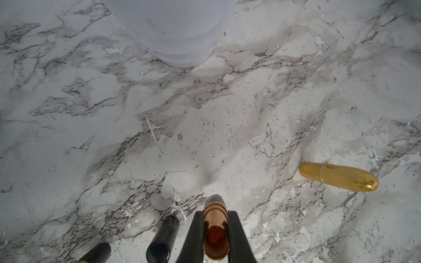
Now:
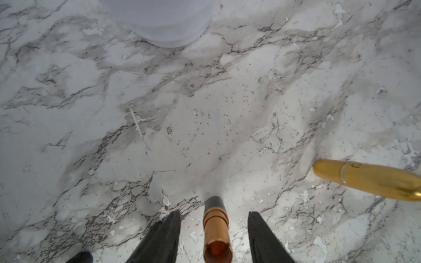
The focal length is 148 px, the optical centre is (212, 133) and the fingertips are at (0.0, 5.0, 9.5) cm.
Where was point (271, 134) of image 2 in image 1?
[265, 141]
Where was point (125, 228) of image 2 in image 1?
[140, 221]
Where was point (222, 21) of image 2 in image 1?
[225, 46]
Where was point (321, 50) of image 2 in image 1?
[305, 73]
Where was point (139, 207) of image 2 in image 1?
[152, 203]
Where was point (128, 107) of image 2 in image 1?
[144, 117]
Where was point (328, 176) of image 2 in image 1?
[310, 176]
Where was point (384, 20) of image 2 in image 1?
[354, 51]
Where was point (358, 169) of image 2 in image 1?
[331, 170]
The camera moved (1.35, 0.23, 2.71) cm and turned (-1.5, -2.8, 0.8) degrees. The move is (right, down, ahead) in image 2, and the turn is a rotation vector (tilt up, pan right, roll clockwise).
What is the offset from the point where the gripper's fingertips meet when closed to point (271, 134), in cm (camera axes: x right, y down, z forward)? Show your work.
In image 1: (265, 141)
Lens distortion: small
Corrected for the turn = (265, 141) rotated by (1.5, 2.8, -0.8) degrees = (273, 136)
Parallax in x = 273 - 271 = 2 px, too small to triangulate
Depth by eye ~ 14.8 cm
Right of the camera = (x - centre x) * depth / focal length = (271 - 212) * 14.8 / 148 = 5.9 cm
Down from the camera = (y - centre y) * depth / focal length = (134 - 133) * 14.8 / 148 = 0.1 cm
From the fingertips = (right, down, depth) - fingertips = (5.9, 0.1, 14.8) - (0.0, 5.0, 9.5) = (5.9, -4.9, 5.3) cm
Would closing now pinch that exact spot? no
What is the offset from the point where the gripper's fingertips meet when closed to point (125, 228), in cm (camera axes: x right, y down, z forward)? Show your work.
In image 1: (140, 221)
Lens distortion: small
Corrected for the turn = (140, 221) rotated by (1.5, 2.8, -0.8) degrees = (151, 215)
Parallax in x = 151 - 125 = 26 px
Pixels from centre = 151 - 212 = -61 px
Depth = (focal length * move right - pixels from centre * move ahead) / parallax = (148 * 1.35 - (-61) * 2.71) / 26 = (199.8 - (-165.31)) / 26 = 365.11 / 26 = 14.0 cm
Right of the camera ~ -8.3 cm
Down from the camera ~ 8.4 cm
From the fingertips = (right, down, depth) - fingertips = (-8.3, 8.4, 14.0) - (0.0, 5.0, 9.5) = (-8.3, 3.4, 4.5) cm
Would closing now pinch that exact spot? no
